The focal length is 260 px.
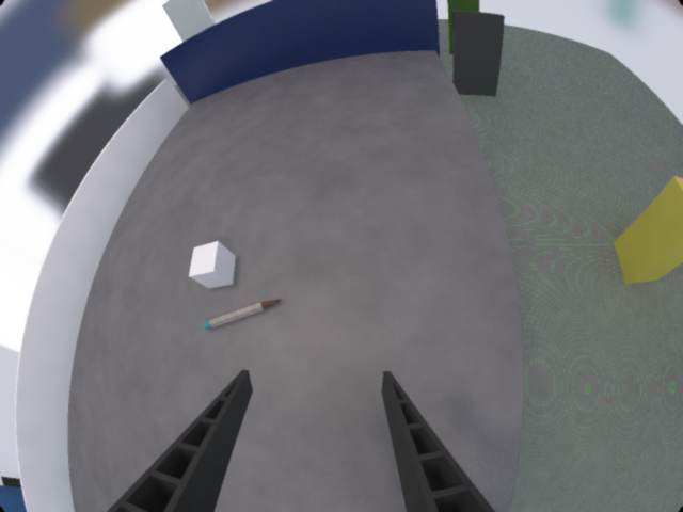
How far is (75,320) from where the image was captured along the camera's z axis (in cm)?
37.1

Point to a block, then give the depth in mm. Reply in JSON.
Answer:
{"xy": [212, 265], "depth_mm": 276}

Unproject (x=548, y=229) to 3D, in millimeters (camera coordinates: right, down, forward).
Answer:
(997, -126, 993)

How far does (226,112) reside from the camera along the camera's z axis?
548 millimetres

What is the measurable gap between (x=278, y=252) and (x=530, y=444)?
1.12m

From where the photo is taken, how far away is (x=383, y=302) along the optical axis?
0.26 metres

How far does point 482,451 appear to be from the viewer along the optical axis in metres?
0.17

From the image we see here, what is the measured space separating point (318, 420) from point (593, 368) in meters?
1.22

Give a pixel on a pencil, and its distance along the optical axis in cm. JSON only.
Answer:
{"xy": [239, 314], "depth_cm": 27.4}

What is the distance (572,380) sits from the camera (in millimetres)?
686

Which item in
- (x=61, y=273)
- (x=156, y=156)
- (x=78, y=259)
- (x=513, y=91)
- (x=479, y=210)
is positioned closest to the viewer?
(x=479, y=210)

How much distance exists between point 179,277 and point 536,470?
1.29 m

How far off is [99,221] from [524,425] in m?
1.50

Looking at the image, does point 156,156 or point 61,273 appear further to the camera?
point 156,156

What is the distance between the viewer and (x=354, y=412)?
0.21 meters

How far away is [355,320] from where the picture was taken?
254 mm

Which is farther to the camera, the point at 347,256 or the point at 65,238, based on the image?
the point at 65,238

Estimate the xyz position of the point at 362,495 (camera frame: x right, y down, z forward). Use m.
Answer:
(0.019, 0.221, 0.171)

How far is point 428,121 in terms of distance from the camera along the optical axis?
365 mm
